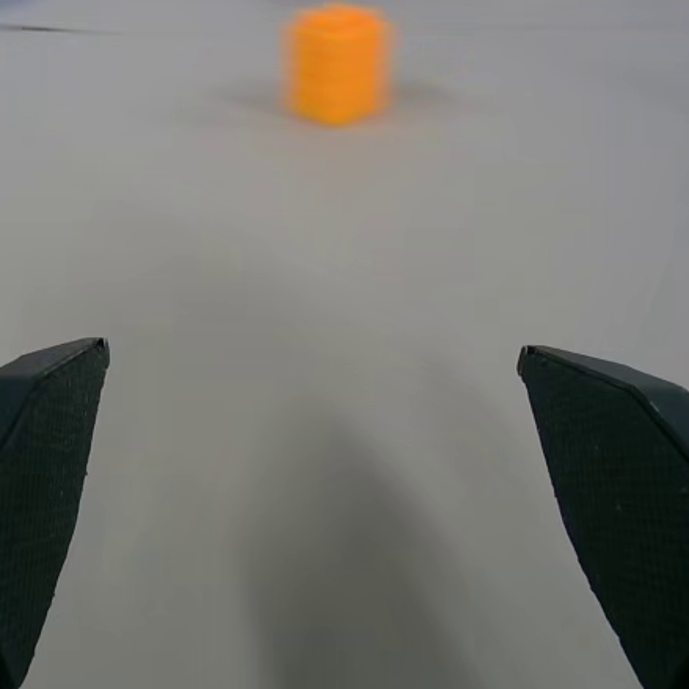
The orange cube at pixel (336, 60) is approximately 0.04 meters in width.
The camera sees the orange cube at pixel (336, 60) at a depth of 0.26 meters.
